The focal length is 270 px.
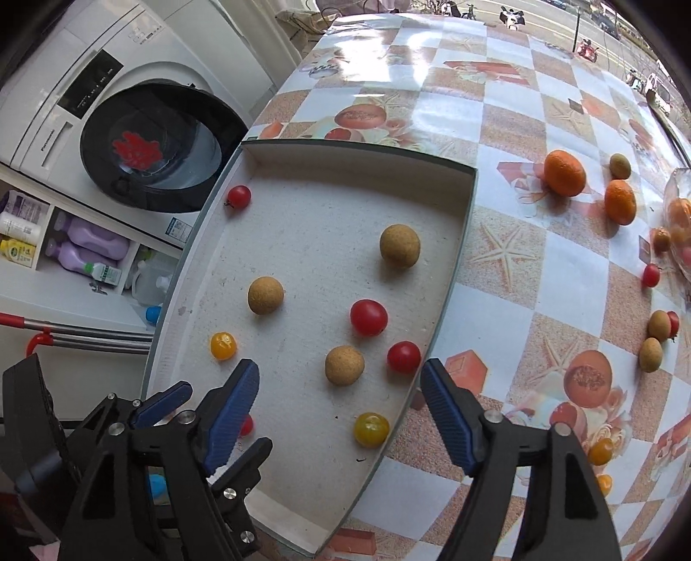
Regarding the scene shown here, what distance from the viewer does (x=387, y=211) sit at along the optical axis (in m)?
0.187

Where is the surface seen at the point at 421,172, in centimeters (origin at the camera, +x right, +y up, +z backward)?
(5.8, 8.6, -16.7)

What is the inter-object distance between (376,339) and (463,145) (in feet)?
0.573

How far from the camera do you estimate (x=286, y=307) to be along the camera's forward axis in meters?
0.194

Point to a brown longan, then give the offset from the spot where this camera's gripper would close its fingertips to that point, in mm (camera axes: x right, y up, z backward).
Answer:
(344, 365), offset (2, -5, -23)

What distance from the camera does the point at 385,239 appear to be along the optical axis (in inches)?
6.26

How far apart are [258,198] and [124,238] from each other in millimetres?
792

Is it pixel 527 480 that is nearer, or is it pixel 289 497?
pixel 527 480

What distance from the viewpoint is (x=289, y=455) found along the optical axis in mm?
170

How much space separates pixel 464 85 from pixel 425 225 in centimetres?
18.6

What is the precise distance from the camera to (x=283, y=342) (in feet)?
0.621

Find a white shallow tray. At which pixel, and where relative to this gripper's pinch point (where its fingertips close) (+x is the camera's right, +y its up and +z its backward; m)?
(276, 496), offset (-0.052, -0.128, -0.037)

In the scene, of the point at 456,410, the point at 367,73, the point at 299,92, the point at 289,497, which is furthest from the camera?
the point at 299,92

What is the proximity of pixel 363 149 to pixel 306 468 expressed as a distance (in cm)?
23.8

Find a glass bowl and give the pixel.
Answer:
(680,225)

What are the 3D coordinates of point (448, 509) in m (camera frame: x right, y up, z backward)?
(0.078, -0.153, -0.130)

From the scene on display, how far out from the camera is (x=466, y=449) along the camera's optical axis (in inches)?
2.47

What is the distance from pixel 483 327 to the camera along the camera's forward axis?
15.3 cm

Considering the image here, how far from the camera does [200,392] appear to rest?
0.205m

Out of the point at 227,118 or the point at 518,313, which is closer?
the point at 518,313
